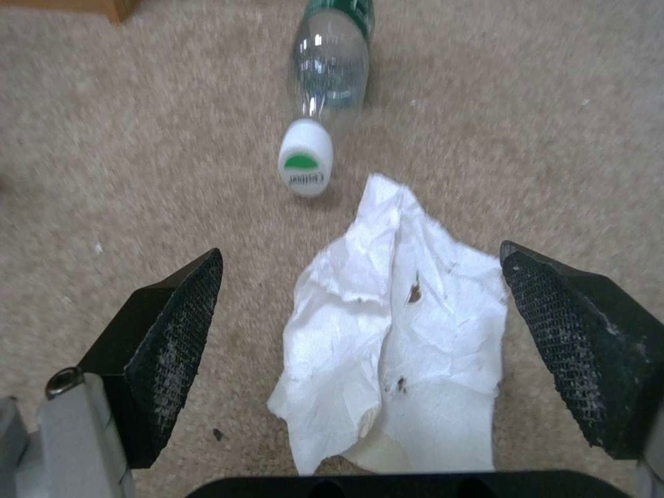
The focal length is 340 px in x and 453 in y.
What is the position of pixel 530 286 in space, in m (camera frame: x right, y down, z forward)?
(0.063, 0.009, 0.106)

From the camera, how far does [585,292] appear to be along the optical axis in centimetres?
8.6

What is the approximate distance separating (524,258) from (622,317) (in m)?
0.03

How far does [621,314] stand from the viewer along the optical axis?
0.08 m

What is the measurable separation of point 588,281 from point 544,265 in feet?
0.04

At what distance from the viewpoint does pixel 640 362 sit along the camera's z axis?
70 millimetres

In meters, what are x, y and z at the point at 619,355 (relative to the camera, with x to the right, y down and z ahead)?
(0.064, 0.018, 0.074)

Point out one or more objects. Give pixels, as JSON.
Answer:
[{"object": "crumpled white tissue wad", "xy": [402, 325]}, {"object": "beige short-pile carpet floor", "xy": [138, 159]}, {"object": "green-and-white cap", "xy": [305, 158]}]

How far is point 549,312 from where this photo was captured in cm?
9.7

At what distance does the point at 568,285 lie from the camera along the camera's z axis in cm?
9.0

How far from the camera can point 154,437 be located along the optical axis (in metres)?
0.08

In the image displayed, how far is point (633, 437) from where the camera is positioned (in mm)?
73

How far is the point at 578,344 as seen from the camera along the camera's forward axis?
0.09 m
